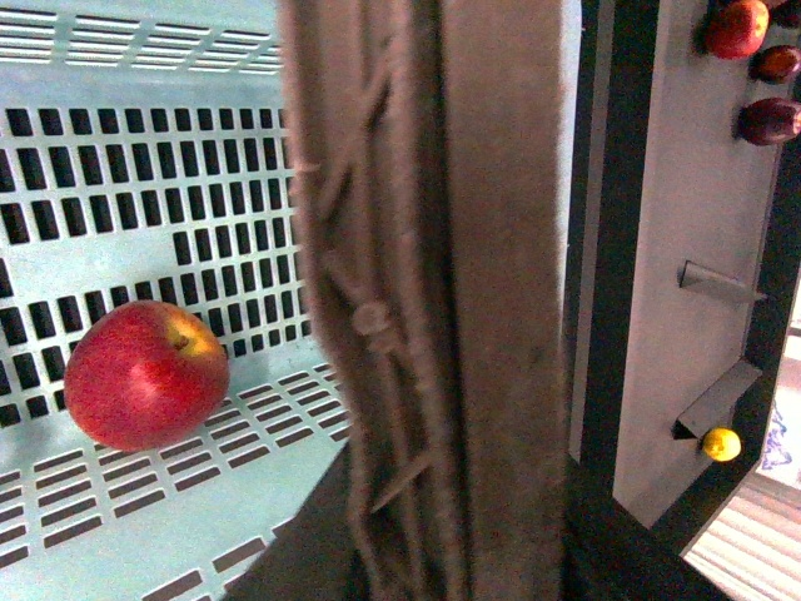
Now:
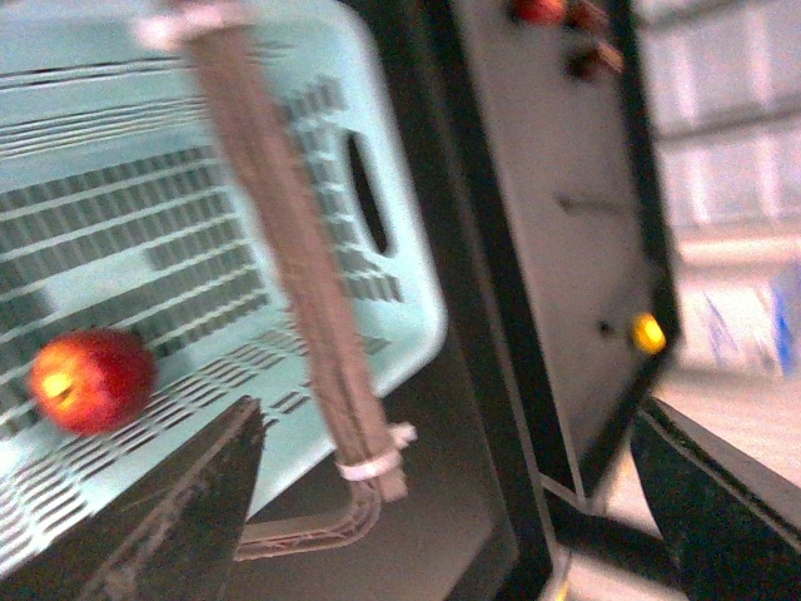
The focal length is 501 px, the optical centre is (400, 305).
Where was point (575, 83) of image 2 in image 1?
[738, 141]
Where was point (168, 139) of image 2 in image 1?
[231, 88]
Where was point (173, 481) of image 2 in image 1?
on the gripper
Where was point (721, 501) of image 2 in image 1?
on the gripper
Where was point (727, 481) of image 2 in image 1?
on the gripper
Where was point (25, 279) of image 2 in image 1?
out of view
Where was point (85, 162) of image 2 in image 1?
[105, 92]
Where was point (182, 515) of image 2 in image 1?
on the gripper
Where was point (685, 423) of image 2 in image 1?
on the gripper
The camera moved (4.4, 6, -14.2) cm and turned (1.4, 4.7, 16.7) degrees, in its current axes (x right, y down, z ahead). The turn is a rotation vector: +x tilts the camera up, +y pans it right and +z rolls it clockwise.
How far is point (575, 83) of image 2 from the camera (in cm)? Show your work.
Match in image 1: (738, 141)
Lens distortion: small
Corrected for the turn = (738, 141) rotated by (-1.4, -4.7, -16.7) degrees = (624, 82)
Parallax in x = 624 - 575 = 49 px
Pixels from centre = 624 - 400 = 224 px
Depth = (focal length · move right - pixels from centre · move ahead) / parallax = (501 · 4.4 - 224 · (-14.2)) / 49 = (2204.4 - (-3180.8)) / 49 = 5385.2 / 49 = 109.9 cm
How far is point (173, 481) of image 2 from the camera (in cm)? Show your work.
Match in image 1: it moves with the camera, so can't triangulate
Estimated depth ≈ 7.3 cm
